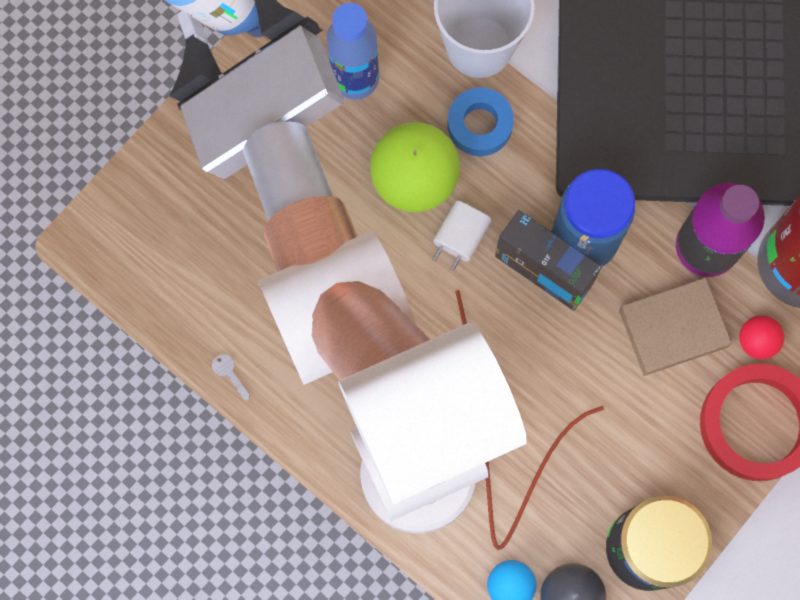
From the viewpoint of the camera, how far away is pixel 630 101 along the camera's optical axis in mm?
1403

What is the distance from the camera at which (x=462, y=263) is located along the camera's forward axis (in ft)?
4.534

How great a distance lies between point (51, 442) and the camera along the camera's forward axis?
200.7 centimetres

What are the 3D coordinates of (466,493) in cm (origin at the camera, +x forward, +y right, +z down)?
(130.1, 5.8, 16.8)

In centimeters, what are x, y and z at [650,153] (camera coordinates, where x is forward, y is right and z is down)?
(139.1, 23.3, -13.6)

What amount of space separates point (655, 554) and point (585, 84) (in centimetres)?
45.4

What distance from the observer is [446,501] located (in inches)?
51.16

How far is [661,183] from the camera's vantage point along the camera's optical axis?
4.543 feet

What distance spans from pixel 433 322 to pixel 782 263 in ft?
1.032

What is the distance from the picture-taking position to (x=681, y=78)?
55.35 inches

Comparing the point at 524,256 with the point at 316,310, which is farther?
the point at 524,256

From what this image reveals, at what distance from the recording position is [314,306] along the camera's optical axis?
966mm

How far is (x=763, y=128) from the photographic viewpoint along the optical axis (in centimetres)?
139.5

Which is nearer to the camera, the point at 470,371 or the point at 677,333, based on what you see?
the point at 470,371

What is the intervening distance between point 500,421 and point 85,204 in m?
0.686

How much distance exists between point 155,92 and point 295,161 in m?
1.144

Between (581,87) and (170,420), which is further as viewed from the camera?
(170,420)
